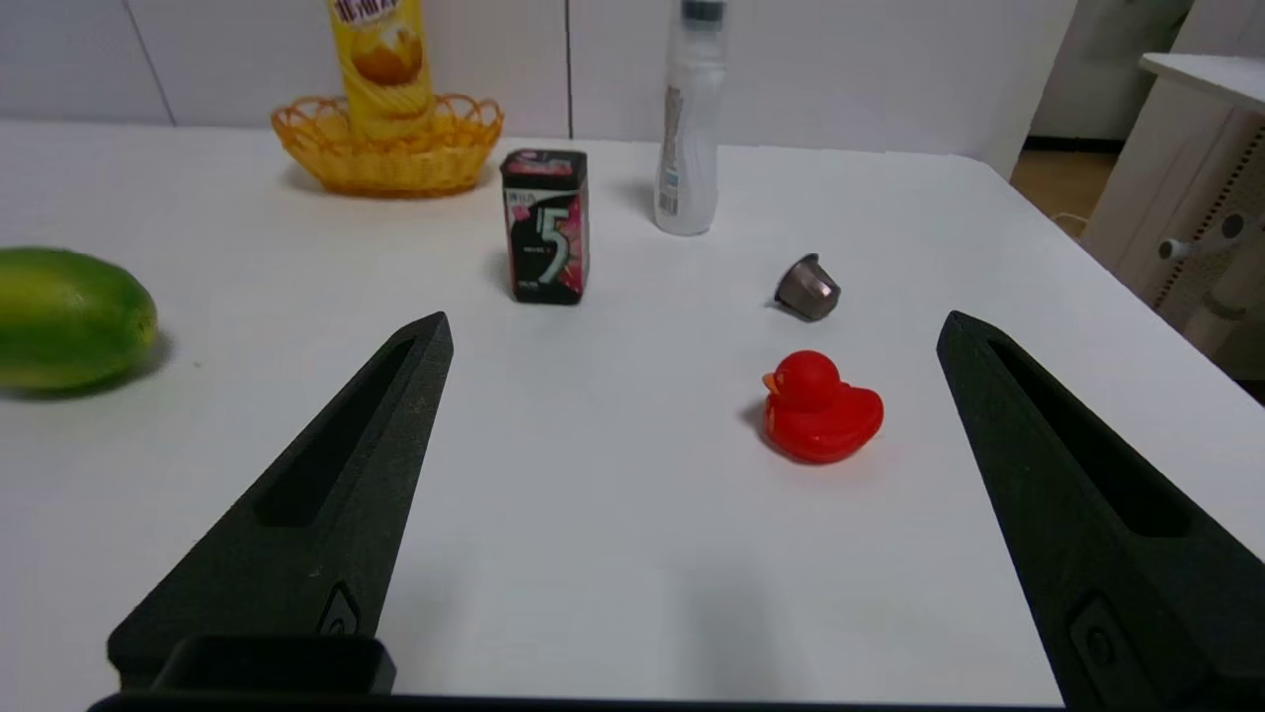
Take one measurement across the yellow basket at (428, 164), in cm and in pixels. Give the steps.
Real size ≈ 15.7 cm
Edges: (285, 148), (494, 145)
Size in the image = √((494 - 285)² + (148 - 145)²) = 209 px
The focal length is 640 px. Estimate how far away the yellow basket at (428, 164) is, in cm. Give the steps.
Depth = focal length · real size / size in the image = 640 · 15.7 / 209 = 48.1 cm
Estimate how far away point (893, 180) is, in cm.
56.1
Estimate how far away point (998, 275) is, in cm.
43.5
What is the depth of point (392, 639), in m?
0.218
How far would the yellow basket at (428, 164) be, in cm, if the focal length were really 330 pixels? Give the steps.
Depth = focal length · real size / size in the image = 330 · 15.7 / 209 = 24.8 cm
